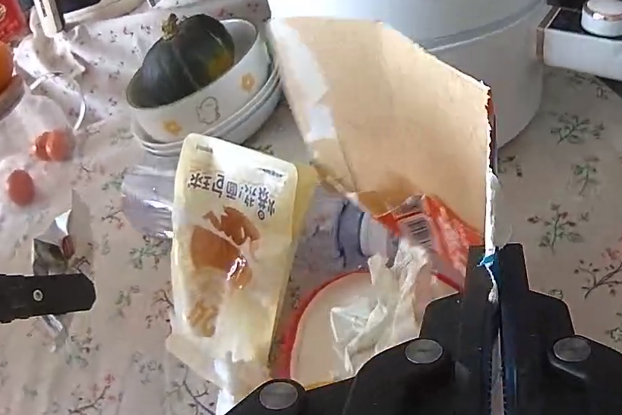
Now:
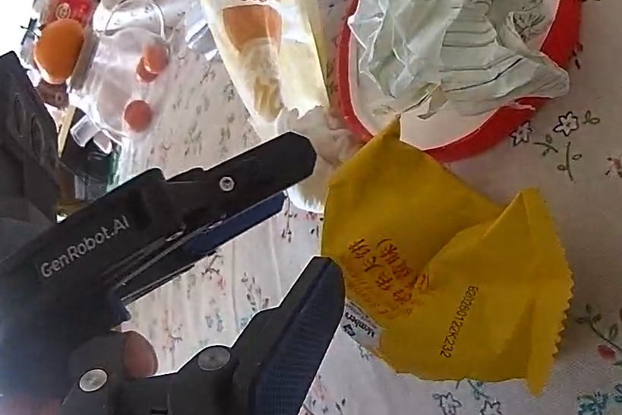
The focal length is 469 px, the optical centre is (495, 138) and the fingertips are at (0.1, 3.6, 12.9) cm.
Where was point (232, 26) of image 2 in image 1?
[199, 245]
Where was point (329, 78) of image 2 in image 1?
[276, 342]
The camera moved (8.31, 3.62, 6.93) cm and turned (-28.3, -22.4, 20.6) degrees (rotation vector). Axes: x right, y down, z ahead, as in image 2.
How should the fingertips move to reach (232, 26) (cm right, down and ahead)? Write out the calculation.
In image 1: (199, 245)
Lens distortion: large, but it has little effect on this depth
Without the rotation = (199, 245) rotated by (28.3, 22.4, -20.6) degrees = (424, 65)
Disparity in x = 424 - 232 = 192 px
Pixels from centre = 424 - 495 = -71 px
Depth = (focal length * move right - pixels from centre * move ahead) / disparity = (469 * 8.31 - (-71) * 6.93) / 192 = (3897.39 - (-492.03)) / 192 = 4389.42 / 192 = 22.9 cm
Right of the camera ~ -14.9 cm
Down from the camera ~ -6.3 cm
Offset = (right, down, depth) - fingertips = (-14.9, -6.3, 22.9) - (0.1, 3.6, 12.9) = (-15.0, -9.9, 10.0) cm
Would the fingertips close on that exact spot? no
